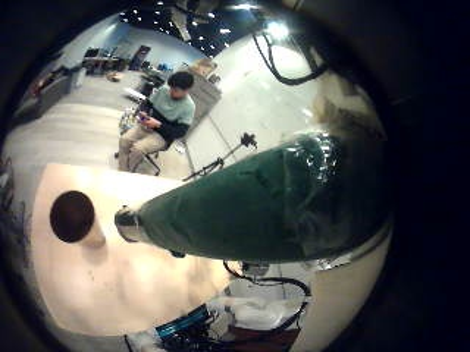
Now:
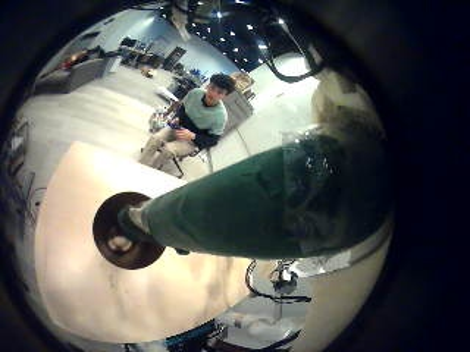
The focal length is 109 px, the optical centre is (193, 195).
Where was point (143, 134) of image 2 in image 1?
[114, 139]
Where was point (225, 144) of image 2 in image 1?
[199, 132]
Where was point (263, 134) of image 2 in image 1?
[234, 115]
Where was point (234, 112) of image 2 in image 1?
[201, 98]
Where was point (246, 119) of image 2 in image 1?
[214, 103]
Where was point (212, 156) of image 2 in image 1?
[189, 146]
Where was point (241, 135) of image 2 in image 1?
[213, 121]
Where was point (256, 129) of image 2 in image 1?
[226, 112]
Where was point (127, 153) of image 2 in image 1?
[102, 161]
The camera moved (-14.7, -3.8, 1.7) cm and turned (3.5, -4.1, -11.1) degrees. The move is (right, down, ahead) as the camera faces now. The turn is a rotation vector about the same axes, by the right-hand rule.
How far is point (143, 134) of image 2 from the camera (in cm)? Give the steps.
Same point in image 1: (114, 139)
Lens distortion: too large to triangulate
Estimated depth ≈ 142.3 cm
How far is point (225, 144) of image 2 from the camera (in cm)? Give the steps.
Same point in image 1: (199, 132)
Lens distortion: too large to triangulate
Estimated depth ≈ 206.4 cm
